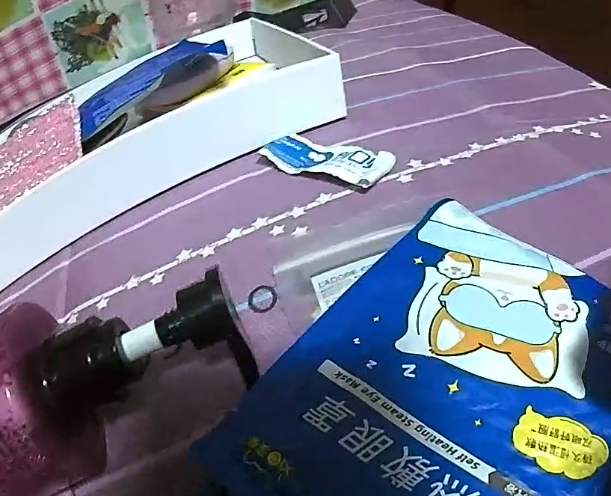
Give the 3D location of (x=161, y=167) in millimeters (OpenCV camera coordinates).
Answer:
(-78, -45, 235)

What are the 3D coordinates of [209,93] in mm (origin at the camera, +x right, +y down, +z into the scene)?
(-67, -102, 287)

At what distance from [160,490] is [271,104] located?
191mm

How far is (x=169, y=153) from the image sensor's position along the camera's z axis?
23.3 centimetres

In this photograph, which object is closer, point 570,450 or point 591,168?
point 570,450

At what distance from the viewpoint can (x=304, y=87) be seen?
0.792 feet

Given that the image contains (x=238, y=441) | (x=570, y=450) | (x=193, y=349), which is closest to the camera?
(x=570, y=450)

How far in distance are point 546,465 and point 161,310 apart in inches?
5.78

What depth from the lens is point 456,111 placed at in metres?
0.25

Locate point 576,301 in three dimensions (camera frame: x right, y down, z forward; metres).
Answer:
(0.085, 0.015, 0.126)

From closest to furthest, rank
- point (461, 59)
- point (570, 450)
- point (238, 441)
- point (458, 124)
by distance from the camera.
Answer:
1. point (570, 450)
2. point (238, 441)
3. point (458, 124)
4. point (461, 59)

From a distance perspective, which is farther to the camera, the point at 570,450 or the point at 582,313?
the point at 582,313

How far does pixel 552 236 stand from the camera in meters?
0.16

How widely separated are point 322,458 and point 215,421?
4.4 cm

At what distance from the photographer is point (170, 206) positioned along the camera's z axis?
232 mm

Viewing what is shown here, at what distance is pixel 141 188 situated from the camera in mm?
236

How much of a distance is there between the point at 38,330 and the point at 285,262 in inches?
3.70

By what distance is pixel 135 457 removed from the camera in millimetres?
130

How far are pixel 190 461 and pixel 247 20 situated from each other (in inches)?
14.82

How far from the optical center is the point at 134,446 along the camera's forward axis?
133 millimetres

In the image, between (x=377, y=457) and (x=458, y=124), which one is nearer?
(x=377, y=457)

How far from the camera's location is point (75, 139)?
0.800ft
